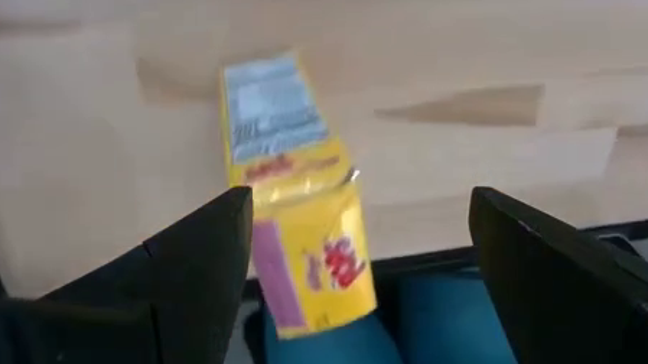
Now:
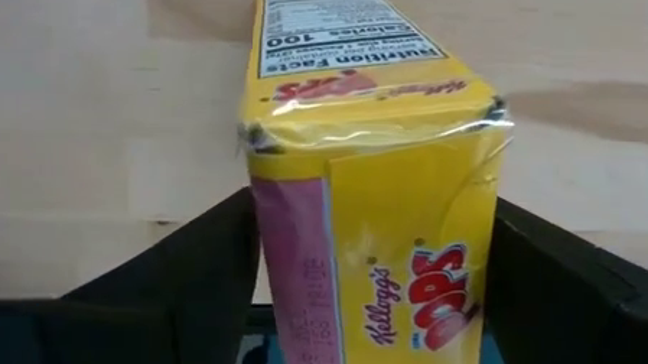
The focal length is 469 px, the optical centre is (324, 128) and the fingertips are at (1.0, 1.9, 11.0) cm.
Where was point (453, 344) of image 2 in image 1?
[355, 284]
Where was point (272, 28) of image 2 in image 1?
[234, 115]
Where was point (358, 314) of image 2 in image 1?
[302, 277]
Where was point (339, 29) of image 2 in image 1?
[274, 117]
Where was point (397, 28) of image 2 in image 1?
[305, 114]
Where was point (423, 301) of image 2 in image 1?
[333, 266]
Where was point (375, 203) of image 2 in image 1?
[297, 228]
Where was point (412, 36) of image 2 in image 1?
[313, 121]
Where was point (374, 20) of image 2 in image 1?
[293, 107]
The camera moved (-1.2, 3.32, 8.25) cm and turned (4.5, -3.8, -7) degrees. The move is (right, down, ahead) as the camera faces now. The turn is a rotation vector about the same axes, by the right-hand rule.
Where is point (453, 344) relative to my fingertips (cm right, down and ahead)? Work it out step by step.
Same point in image 1: (355, 284)
Lens distortion: small
With the camera's turn undone = (355, 284) rotated by (-4.5, 3.8, 7) degrees = (365, 332)
Disparity in x = 365 - 453 = -88 px
Pixels from centre = 365 - 324 = 41 px
Depth = (focal length × move right - pixels from centre × move ahead) / disparity = (469 × (-1.2) - 41 × 8.25) / (-88) = (-562.8 - 338.25) / (-88) = -901.05 / (-88) = 10.2 cm
Right of the camera = (x - centre x) × depth / focal length = (453 - 324) × 10.2 / 469 = 2.8 cm
Down from the camera = (y - centre y) × depth / focal length = (344 - 128) × 10.2 / 469 = 4.7 cm
Offset = (right, down, depth) - fingertips = (2.8, 4.7, 10.2) - (1.0, 1.9, 11.0) = (1.8, 2.8, -0.8) cm
Between the fingers? no
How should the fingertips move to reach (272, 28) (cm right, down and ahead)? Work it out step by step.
Same point in image 1: (234, 115)
Lens distortion: small
With the camera's turn undone = (234, 115) rotated by (-4.5, 3.8, 7) degrees = (266, 143)
Disparity in y = 143 - 28 = 115 px
Pixels from centre = 143 - 128 = 15 px
Depth = (focal length × move down - pixels from centre × move ahead) / disparity = (469 × 3.32 - 15 × 8.25) / 115 = (1557.08 - 123.75) / 115 = 1433.33 / 115 = 12.5 cm
Right of the camera = (x - centre x) × depth / focal length = (272 - 324) × 12.5 / 469 = -1.4 cm
Down from the camera = (y - centre y) × depth / focal length = (28 - 128) × 12.5 / 469 = -2.7 cm
Offset = (right, down, depth) - fingertips = (-1.4, -2.7, 12.5) - (1.0, 1.9, 11.0) = (-2.4, -4.6, 1.5) cm
Between the fingers? no
